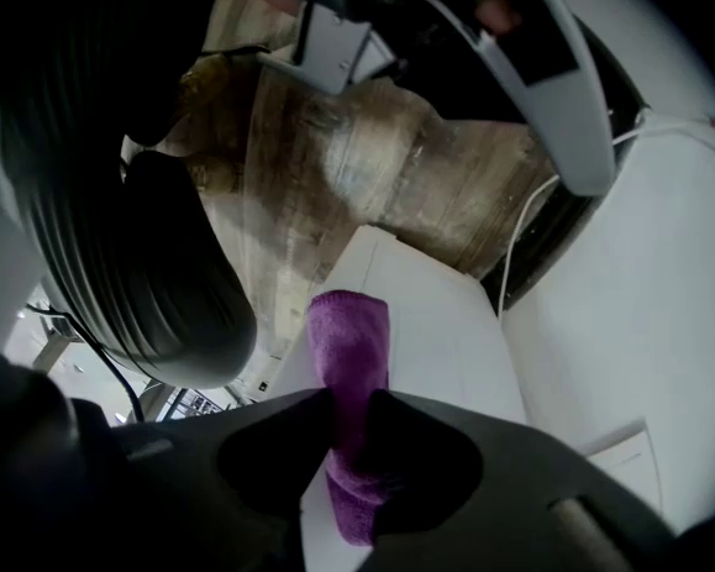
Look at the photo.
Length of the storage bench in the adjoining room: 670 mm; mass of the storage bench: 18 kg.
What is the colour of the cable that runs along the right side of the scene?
White
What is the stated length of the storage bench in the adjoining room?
The stated length of the storage bench is 670 mm.
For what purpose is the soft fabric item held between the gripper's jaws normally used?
Wiping or drying surfaces
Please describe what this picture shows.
A gripper holds a folded purple cloth above a white surface, with a wood-patterned surface, a ribbed black robotic part and a white cable nearby.
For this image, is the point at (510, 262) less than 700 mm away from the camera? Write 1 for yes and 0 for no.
1
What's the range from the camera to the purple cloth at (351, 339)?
around 108 mm
